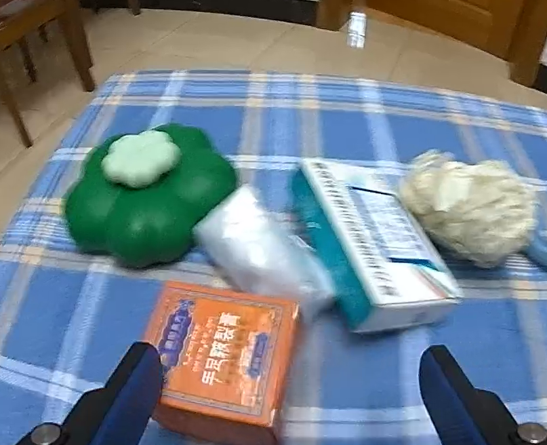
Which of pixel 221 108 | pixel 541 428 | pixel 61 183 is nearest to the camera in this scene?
pixel 541 428

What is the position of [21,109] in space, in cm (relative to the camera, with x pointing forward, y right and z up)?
(135.9, -97.5, 44.2)

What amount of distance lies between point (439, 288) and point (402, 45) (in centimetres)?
173.1

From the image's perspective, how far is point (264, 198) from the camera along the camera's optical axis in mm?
229

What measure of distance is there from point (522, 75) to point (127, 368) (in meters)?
1.851

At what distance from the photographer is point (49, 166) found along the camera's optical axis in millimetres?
252

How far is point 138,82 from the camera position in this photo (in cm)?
32.1

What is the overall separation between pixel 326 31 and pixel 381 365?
1.784 m

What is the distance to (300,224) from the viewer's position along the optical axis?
21.5 centimetres

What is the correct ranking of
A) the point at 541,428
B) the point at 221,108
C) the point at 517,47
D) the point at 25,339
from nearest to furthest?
the point at 541,428
the point at 25,339
the point at 221,108
the point at 517,47

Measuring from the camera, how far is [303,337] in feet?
0.566

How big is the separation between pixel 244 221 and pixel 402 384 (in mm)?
97

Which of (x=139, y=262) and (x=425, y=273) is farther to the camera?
(x=139, y=262)

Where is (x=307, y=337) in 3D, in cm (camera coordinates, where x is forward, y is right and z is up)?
(17.3, 1.4, -4.9)

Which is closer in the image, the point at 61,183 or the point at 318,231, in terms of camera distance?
the point at 318,231

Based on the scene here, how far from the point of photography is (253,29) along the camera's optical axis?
67.26 inches

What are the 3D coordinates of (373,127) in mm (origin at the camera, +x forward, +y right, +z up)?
(273, 67, 65)

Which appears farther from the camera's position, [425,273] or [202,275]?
[202,275]

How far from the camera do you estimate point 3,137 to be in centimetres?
124.9

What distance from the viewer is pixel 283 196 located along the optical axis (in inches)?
9.02

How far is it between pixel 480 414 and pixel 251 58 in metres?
1.593

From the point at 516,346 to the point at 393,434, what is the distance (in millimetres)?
74

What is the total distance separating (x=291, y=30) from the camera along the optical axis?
1.691 metres
